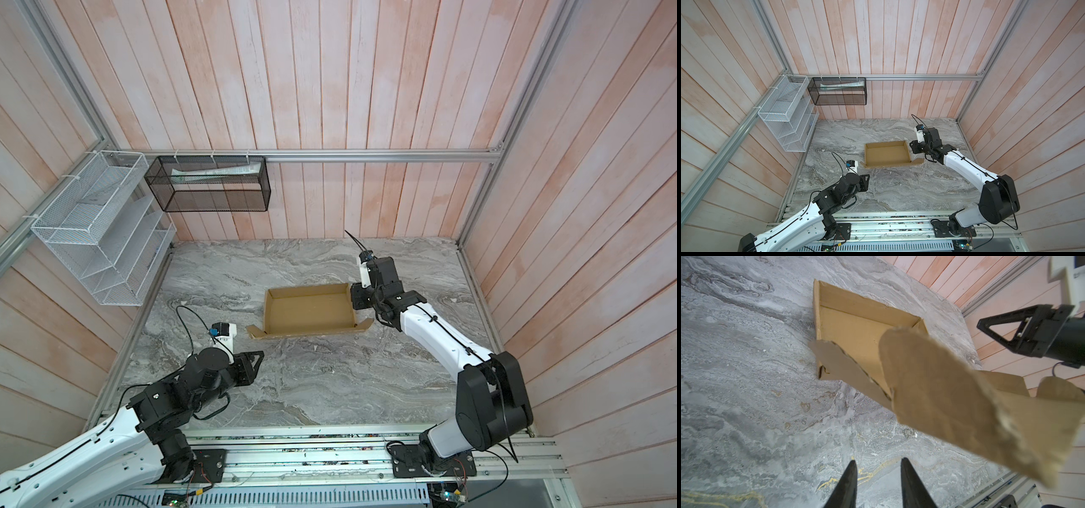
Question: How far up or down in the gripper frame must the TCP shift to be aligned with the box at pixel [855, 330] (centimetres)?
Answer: Jog 4.9 centimetres up.

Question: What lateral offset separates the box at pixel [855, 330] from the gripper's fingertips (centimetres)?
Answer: For the box at pixel [855, 330]: 4.8 centimetres left.

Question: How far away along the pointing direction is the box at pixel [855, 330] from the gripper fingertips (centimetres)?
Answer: About 28.3 centimetres along the axis.

